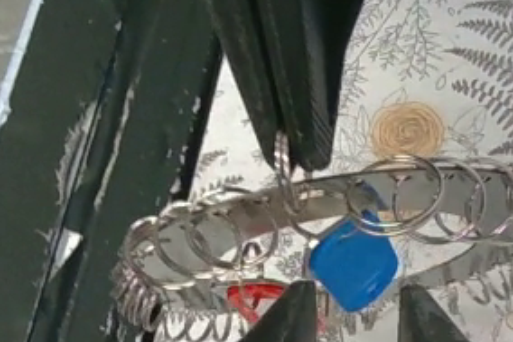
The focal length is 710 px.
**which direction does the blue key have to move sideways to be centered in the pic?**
left

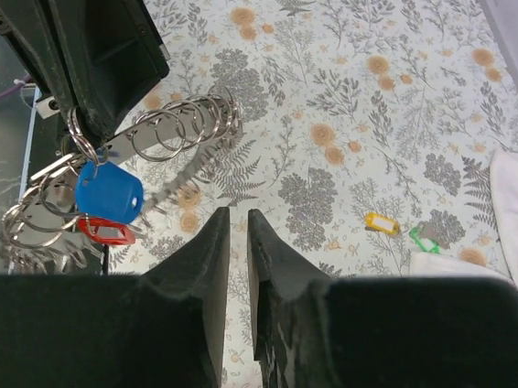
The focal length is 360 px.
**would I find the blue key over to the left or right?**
left

